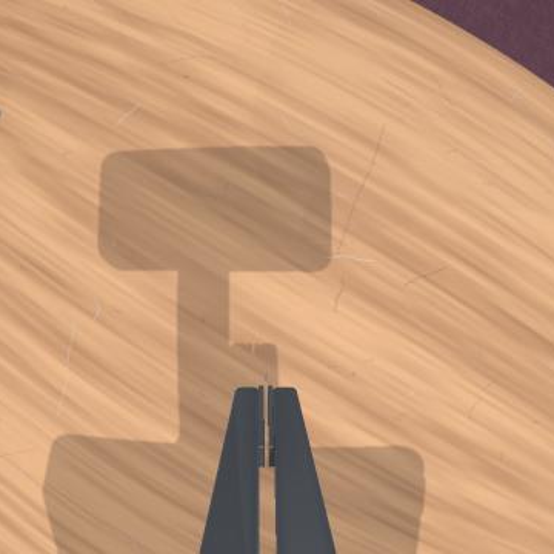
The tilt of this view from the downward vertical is 4 deg.
